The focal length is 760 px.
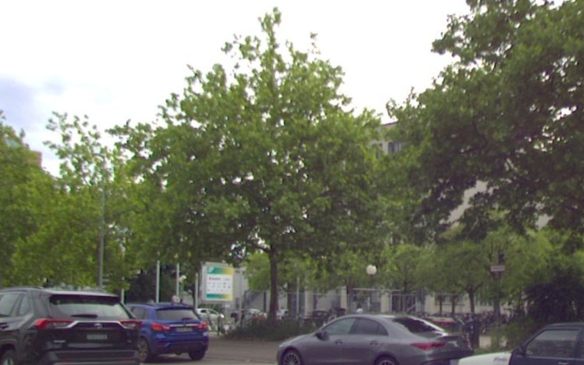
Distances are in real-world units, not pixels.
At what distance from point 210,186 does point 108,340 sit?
15.6 m

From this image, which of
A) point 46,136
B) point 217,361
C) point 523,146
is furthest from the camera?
point 46,136

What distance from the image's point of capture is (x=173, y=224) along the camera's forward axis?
25735 mm

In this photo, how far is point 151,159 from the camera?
31614mm

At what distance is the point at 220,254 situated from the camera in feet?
108

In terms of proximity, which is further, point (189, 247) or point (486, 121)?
point (189, 247)

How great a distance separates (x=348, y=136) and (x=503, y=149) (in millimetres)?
9709

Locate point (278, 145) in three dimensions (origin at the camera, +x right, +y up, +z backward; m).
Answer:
(-0.46, 1.33, -29.55)

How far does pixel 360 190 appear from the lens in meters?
29.4

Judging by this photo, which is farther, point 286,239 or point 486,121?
point 286,239

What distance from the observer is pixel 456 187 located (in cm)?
2036

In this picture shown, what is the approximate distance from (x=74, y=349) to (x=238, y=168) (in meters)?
16.4

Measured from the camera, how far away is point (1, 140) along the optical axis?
50.2 metres

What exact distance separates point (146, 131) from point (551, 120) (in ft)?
58.3

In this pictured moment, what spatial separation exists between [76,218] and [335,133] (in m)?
15.3

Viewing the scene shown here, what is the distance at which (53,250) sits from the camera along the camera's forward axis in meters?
40.4

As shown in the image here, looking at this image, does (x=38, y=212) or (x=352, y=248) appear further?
(x=38, y=212)

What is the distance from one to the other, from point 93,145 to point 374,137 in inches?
677

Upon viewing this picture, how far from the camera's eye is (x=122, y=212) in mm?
38225

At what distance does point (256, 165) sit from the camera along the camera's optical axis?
2621cm

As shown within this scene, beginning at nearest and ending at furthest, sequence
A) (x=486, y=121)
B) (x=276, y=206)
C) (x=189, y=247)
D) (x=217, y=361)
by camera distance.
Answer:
1. (x=486, y=121)
2. (x=217, y=361)
3. (x=276, y=206)
4. (x=189, y=247)

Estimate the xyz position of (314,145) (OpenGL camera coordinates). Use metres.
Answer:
(0.88, 1.32, -28.99)

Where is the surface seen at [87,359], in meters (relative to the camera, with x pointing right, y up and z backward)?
(-2.83, -2.41, -10.73)
